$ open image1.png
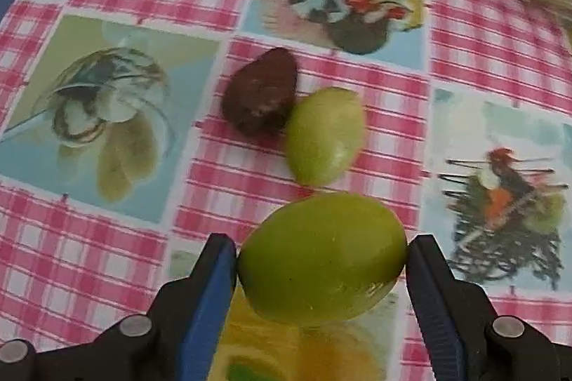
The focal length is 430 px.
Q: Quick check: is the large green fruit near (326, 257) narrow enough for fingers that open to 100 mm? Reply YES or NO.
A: YES
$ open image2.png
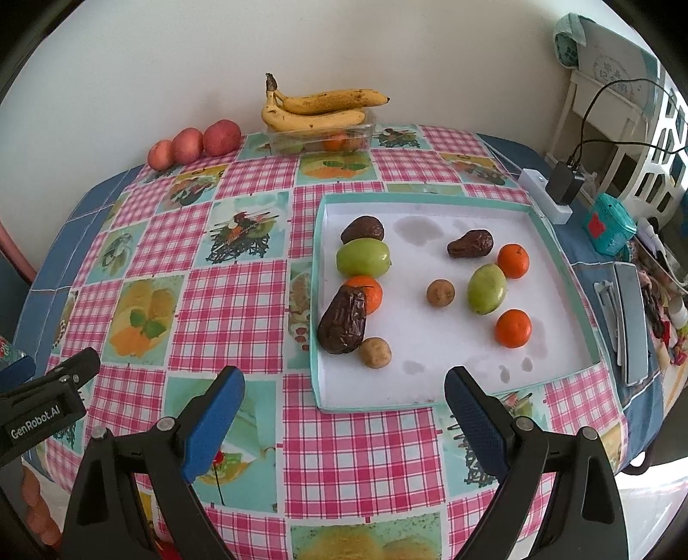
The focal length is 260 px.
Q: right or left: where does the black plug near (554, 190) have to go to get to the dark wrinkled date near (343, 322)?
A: left
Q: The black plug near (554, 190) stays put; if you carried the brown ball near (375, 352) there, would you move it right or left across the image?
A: right
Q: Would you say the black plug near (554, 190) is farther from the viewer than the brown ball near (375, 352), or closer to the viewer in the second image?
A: farther
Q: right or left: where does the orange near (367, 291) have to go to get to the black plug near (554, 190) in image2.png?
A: right
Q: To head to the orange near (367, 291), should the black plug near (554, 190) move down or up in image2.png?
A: down
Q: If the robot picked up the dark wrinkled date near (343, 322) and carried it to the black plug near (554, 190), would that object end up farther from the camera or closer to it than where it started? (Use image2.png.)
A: farther
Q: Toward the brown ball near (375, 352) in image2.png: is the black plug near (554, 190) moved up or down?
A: down
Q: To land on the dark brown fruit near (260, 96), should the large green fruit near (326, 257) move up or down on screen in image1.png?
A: up
